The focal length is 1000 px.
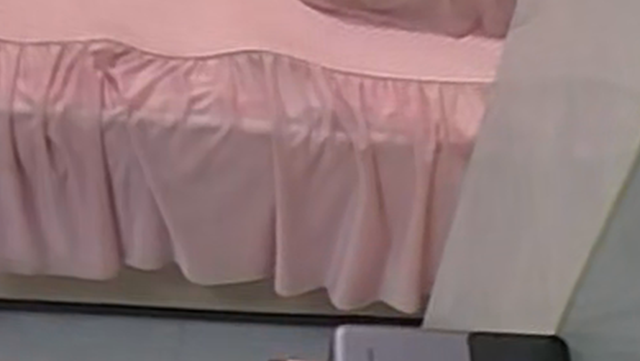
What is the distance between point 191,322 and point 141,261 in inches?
10.73

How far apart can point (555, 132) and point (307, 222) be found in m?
0.297

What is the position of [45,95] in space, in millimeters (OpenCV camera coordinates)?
(-291, -89, 1066)

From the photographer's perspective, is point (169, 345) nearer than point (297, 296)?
No

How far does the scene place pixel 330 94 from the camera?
1092mm

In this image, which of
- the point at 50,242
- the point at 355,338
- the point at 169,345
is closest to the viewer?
the point at 355,338

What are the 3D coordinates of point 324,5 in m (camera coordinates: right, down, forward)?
(0.005, -0.206, 1.195)

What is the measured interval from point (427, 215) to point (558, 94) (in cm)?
19.7

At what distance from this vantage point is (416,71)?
3.772 ft

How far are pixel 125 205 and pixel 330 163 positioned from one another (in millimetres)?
250

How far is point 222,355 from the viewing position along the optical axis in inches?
57.62

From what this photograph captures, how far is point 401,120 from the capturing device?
108.9 cm

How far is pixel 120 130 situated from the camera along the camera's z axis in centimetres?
108.3

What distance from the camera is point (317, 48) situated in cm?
117.2

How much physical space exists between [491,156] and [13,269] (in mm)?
583

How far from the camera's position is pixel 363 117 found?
109.3 centimetres

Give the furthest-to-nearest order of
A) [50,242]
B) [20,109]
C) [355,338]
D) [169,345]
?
[169,345], [50,242], [20,109], [355,338]

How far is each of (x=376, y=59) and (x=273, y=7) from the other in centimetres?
14.1

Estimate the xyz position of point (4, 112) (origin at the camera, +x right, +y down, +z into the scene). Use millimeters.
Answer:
(-336, -72, 1069)

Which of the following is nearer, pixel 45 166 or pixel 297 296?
pixel 45 166

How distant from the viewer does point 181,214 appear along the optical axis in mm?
1167

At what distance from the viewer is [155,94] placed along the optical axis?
3.525ft
